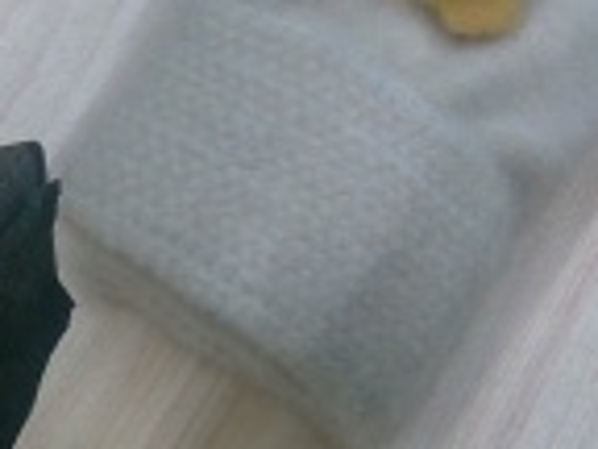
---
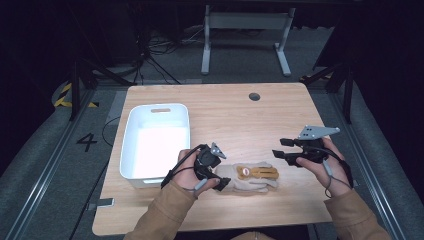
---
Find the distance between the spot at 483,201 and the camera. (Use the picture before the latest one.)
about 16 centimetres

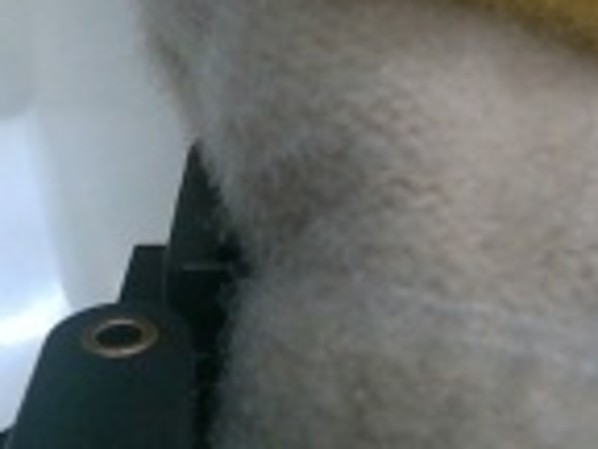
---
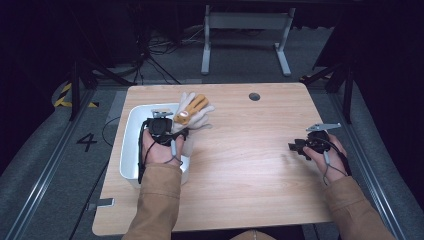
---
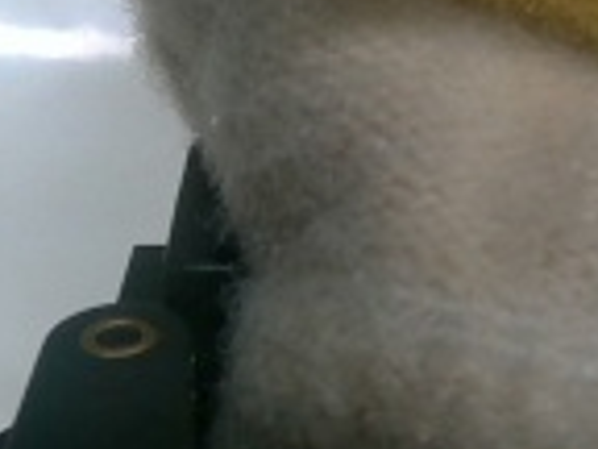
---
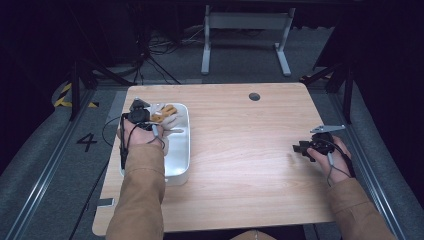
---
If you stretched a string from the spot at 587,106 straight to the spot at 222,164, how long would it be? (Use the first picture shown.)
about 7 centimetres

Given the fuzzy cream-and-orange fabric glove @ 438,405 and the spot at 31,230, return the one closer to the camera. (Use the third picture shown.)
the fuzzy cream-and-orange fabric glove @ 438,405

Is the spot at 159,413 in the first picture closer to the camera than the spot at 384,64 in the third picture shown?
no

